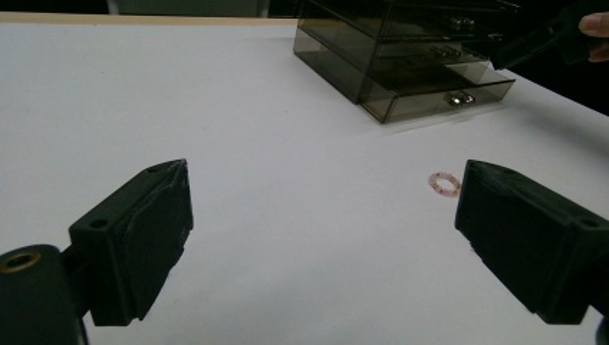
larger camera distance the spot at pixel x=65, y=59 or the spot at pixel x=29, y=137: the spot at pixel x=65, y=59
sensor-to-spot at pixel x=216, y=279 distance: 6.2 in
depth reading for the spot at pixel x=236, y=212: 7.6 in
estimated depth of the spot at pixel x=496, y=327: 6.7 in
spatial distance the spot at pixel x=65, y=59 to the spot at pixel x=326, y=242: 11.4 in
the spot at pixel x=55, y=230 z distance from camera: 6.2 in
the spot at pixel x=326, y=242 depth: 7.5 in
